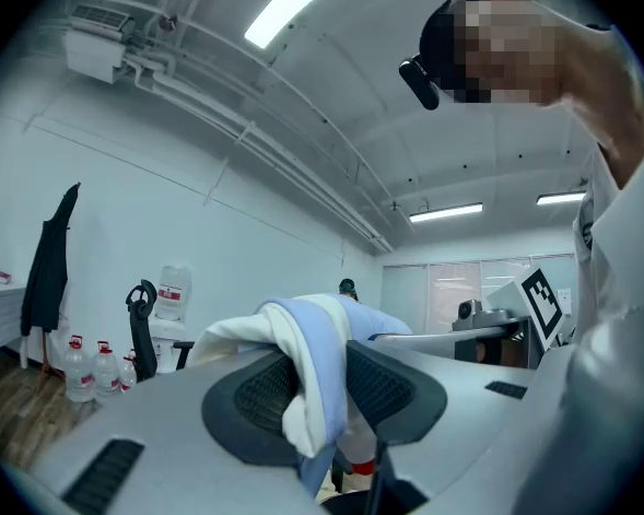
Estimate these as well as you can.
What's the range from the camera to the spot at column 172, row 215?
approximately 1.19 m
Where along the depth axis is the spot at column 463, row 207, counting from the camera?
approximately 1.94 m
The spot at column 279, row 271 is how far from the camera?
approximately 2.06 m
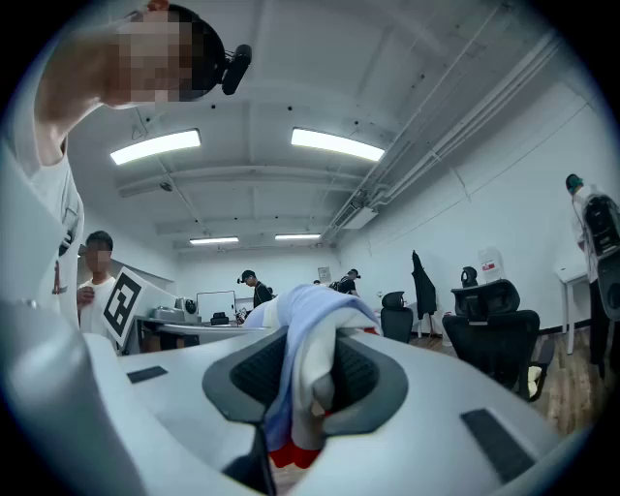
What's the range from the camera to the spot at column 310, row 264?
approximately 4.76 m
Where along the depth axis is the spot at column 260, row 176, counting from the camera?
approximately 2.31 m
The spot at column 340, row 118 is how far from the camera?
approximately 1.66 m
